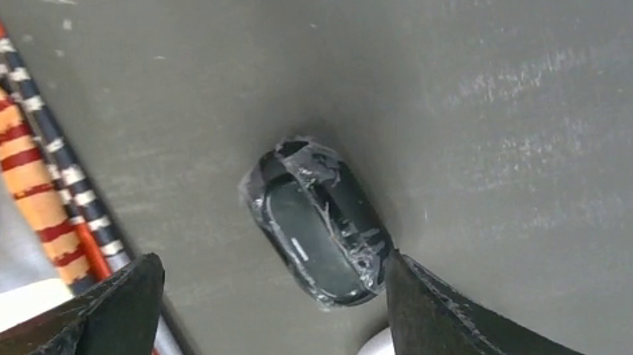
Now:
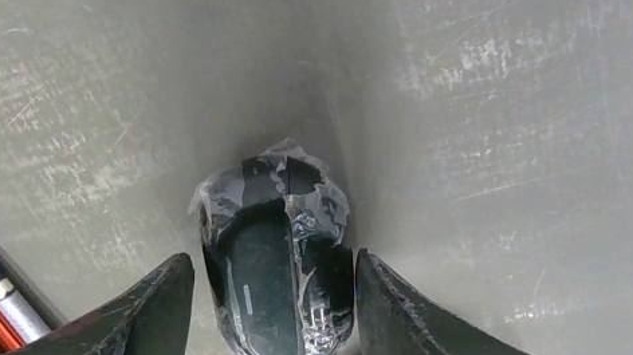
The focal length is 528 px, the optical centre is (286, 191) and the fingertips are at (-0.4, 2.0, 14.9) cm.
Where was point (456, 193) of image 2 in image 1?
[457, 189]
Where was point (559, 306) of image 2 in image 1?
[543, 290]
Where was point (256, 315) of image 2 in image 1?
[312, 259]
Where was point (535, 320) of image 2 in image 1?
[525, 302]
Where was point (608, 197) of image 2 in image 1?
[576, 198]
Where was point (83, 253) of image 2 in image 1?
[177, 225]
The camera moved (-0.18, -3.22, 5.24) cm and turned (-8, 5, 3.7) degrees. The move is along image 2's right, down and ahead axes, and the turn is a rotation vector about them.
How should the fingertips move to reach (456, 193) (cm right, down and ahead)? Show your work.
In image 1: (457, 189)
Lens distortion: small
Corrected for the turn = (457, 189) rotated by (8, -5, -3.7) degrees = (406, 106)
Disparity in y = 106 − 193 = -87 px
Pixels from centre = 106 − 191 = -85 px
Depth = (focal length × move down − pixels from centre × move ahead) ÷ disparity = (528 × (-3.22) − (-85) × 5.24) ÷ (-87) = (-1700.16 − (-445.4)) ÷ (-87) = -1254.76 ÷ (-87) = 14.4 cm
Right of the camera = (x − centre x) × depth ÷ focal length = (456 − 286) × 14.4 ÷ 528 = 4.6 cm
Down from the camera = (y − centre y) × depth ÷ focal length = (193 − 191) × 14.4 ÷ 528 = 0.1 cm
From the fingertips = (right, down, depth) − fingertips = (4.6, 0.1, 14.4) − (-0.4, 2.0, 14.9) = (5.0, -1.9, -0.5) cm
Is that point where the fingertips would close? no
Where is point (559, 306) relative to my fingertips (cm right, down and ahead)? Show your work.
In image 1: (543, 290)
Lens distortion: small
Corrected for the turn = (543, 290) rotated by (8, -5, -3.7) degrees = (488, 199)
Disparity in y = 199 − 306 = -107 px
Pixels from centre = 199 − 191 = 8 px
Depth = (focal length × move down − pixels from centre × move ahead) ÷ disparity = (528 × (-3.22) − 8 × 5.24) ÷ (-107) = (-1700.16 − 41.92) ÷ (-107) = -1742.08 ÷ (-107) = 16.3 cm
Right of the camera = (x − centre x) × depth ÷ focal length = (559 − 286) × 16.3 ÷ 528 = 8.4 cm
Down from the camera = (y − centre y) × depth ÷ focal length = (306 − 191) × 16.3 ÷ 528 = 3.6 cm
From the fingertips = (right, down, depth) − fingertips = (8.4, 3.6, 16.3) − (-0.4, 2.0, 14.9) = (8.8, 1.6, 1.4) cm
Is that point where the fingertips would close? no
